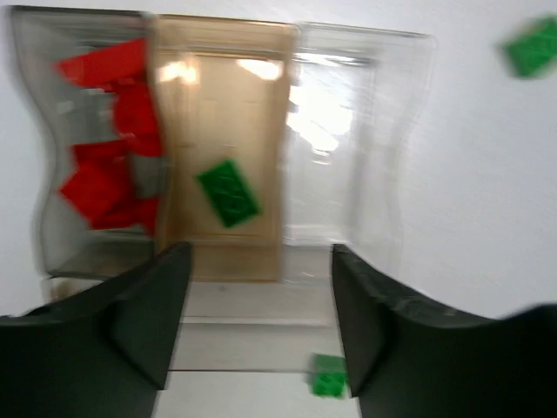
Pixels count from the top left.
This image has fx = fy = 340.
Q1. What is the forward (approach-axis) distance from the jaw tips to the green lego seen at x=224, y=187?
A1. 9.5 cm

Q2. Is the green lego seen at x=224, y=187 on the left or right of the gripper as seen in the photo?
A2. Left

